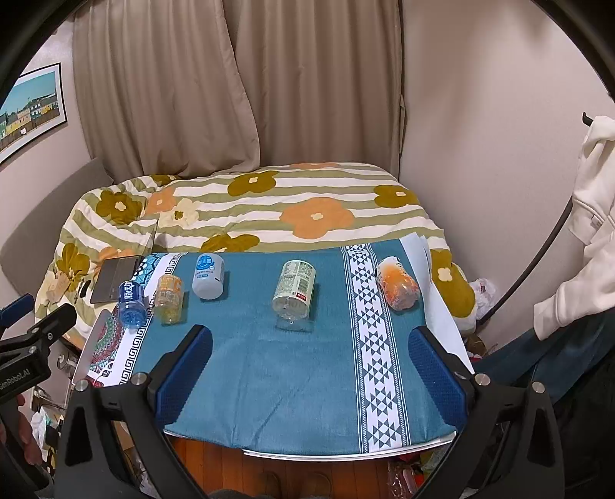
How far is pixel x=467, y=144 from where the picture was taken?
That's 28.3 inches.
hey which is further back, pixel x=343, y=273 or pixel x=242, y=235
Farther: pixel x=242, y=235
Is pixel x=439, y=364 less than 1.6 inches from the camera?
no
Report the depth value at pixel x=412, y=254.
It's roughly 18.9 inches from the lens.
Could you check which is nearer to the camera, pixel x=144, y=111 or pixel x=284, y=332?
That's pixel x=284, y=332.
